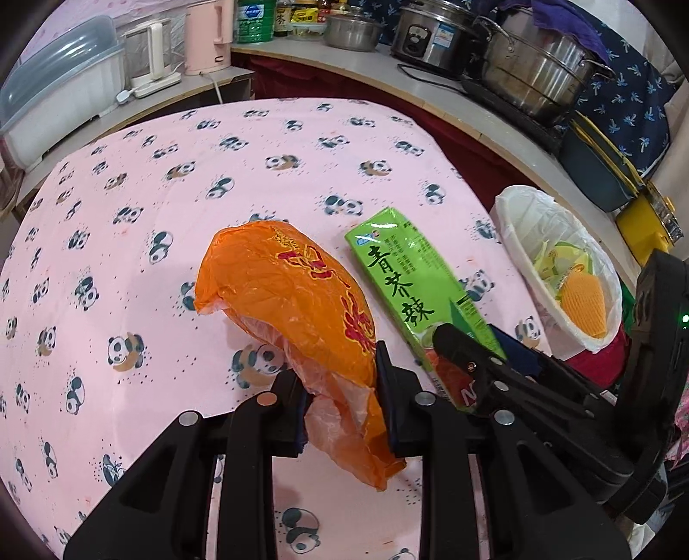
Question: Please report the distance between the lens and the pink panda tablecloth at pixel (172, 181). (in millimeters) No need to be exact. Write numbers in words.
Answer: Two hundred twenty-two millimetres

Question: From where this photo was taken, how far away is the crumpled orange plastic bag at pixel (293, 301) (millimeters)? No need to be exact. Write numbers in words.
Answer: Eighty-six millimetres

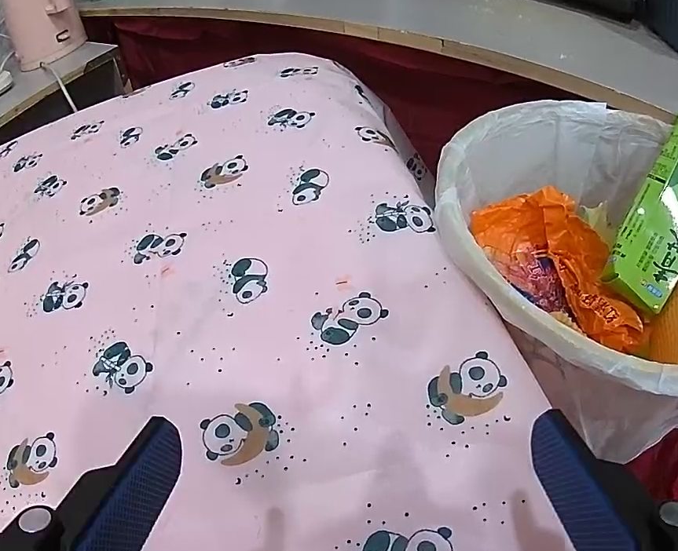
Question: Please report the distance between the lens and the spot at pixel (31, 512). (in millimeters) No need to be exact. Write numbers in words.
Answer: Sixty-eight millimetres

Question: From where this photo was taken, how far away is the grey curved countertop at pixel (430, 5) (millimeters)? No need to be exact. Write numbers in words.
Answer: Four hundred seventy-three millimetres

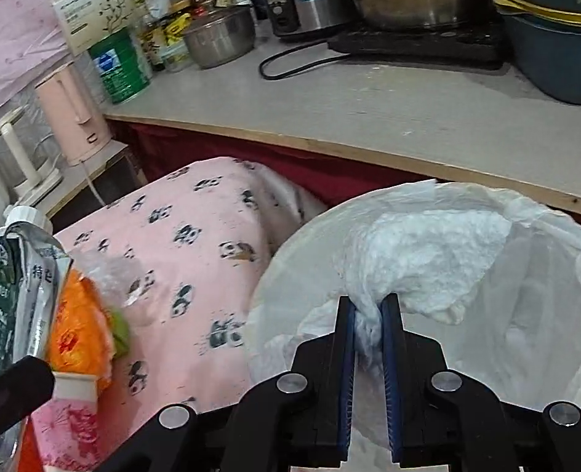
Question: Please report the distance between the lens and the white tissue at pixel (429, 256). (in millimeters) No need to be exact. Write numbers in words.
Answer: One hundred fourteen millimetres

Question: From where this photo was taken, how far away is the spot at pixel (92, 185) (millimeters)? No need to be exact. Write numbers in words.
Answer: Seven hundred sixty-five millimetres

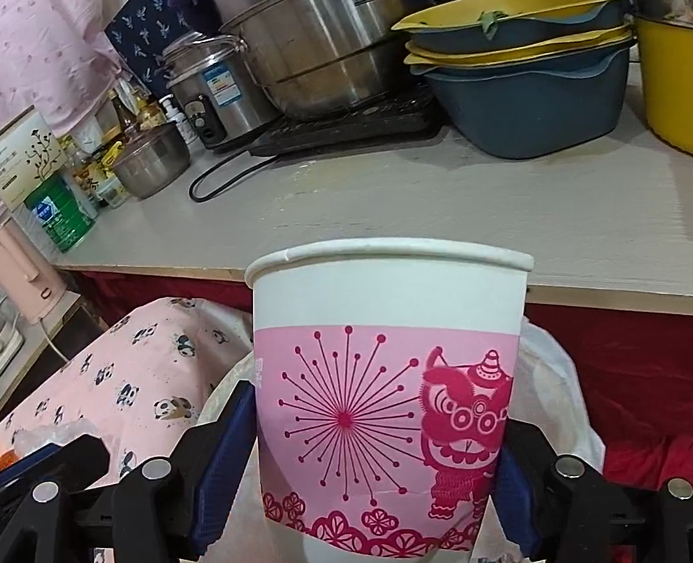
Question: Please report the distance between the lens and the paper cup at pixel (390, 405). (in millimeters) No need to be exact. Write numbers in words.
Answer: Eighty-six millimetres

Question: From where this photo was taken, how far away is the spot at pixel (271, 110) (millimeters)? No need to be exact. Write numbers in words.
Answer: Seven hundred sixteen millimetres

